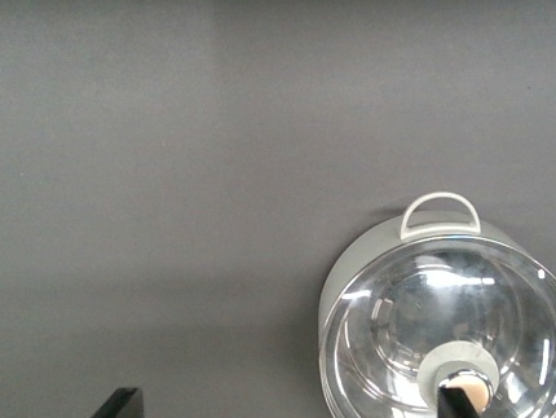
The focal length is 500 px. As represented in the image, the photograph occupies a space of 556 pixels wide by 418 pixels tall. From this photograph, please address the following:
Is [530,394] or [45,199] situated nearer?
[530,394]

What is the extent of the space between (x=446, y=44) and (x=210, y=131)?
10.70 inches

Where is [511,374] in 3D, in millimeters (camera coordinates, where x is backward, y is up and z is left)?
(-467, -162, -228)

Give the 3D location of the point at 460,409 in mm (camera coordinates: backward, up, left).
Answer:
(-127, -53, -49)

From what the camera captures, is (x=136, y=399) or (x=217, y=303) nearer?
(x=136, y=399)

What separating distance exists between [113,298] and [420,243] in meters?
0.373

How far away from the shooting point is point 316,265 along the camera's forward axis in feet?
1.886

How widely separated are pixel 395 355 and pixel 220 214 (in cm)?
25.3

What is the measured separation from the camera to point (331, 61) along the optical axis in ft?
1.772

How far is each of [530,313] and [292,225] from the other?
0.870ft

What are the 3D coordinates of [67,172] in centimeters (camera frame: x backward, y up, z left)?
(-59.0, 4.1, 23.9)

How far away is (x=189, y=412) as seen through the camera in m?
0.618

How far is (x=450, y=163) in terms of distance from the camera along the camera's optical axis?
0.542 metres

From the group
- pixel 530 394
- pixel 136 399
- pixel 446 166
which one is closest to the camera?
pixel 136 399

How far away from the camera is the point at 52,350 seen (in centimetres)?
62.5

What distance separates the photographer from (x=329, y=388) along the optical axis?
17.94 inches

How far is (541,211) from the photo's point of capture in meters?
0.538

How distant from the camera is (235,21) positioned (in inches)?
21.46

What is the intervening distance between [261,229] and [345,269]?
130 mm

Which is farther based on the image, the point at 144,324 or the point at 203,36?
the point at 144,324

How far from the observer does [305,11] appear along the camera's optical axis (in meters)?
0.536

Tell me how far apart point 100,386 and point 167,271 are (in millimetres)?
175

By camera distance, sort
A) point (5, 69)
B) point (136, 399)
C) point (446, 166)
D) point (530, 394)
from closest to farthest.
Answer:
point (136, 399)
point (530, 394)
point (446, 166)
point (5, 69)
